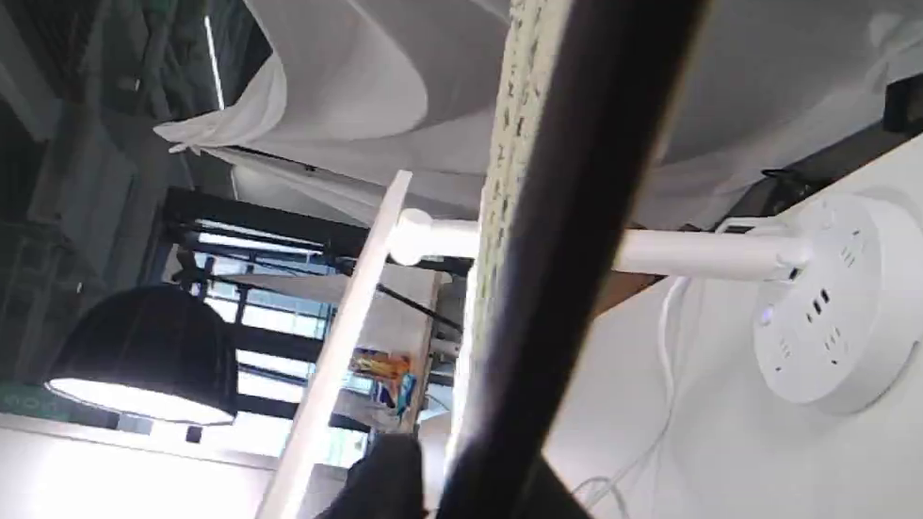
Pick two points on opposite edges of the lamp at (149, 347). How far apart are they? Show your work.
Physical size: about 54.1 cm
Opposite edges: (137, 414), (162, 285)
Size in pixels = sqrt((162 - 137)^2 + (414 - 285)^2) = 131 px
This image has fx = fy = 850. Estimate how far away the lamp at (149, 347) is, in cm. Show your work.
Distance from the camera = focal length * physical size / size in pixels = 850 * 54.1 / 131 = 351.0 cm
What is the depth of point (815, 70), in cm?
190.8
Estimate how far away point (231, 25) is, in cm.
611.6
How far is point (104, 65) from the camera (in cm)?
568.3
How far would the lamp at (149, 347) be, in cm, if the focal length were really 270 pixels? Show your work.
Distance from the camera = focal length * physical size / size in pixels = 270 * 54.1 / 131 = 111.5 cm
